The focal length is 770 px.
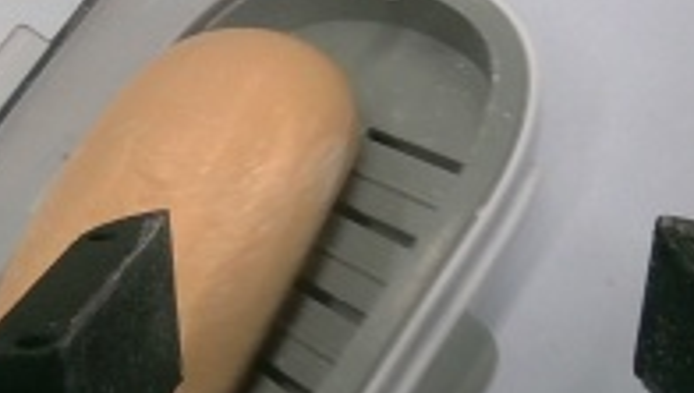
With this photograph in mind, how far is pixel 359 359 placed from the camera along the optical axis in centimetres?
13.7

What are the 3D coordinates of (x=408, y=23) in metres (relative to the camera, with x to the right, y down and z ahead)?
(0.014, -0.037, 0.173)

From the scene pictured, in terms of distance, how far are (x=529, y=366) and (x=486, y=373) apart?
10 mm

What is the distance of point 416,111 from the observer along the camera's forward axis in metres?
0.166

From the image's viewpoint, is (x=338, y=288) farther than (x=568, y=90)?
No

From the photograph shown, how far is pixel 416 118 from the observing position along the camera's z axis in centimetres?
16.5

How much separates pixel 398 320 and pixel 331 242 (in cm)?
2.3

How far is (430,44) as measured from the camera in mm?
172

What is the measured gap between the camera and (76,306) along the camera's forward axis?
0.079m

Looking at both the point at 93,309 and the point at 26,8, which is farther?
the point at 26,8

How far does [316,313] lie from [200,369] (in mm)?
27

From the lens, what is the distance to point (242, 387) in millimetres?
142

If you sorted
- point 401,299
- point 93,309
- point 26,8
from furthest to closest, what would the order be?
point 26,8 → point 401,299 → point 93,309

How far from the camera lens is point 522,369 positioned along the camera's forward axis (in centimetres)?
17.6

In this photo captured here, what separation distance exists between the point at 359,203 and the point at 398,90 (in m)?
0.028

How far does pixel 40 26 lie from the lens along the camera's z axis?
0.682ft

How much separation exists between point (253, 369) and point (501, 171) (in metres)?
0.061

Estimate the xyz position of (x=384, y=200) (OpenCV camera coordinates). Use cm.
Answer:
(0.8, 0.1, 15.6)

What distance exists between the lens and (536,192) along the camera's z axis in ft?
0.610

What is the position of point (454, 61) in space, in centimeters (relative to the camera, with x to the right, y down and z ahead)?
(2.3, -2.9, 17.0)

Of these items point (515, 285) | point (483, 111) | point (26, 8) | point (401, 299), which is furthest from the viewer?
point (26, 8)

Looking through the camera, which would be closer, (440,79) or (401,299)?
(401,299)

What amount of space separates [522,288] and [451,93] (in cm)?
5.0
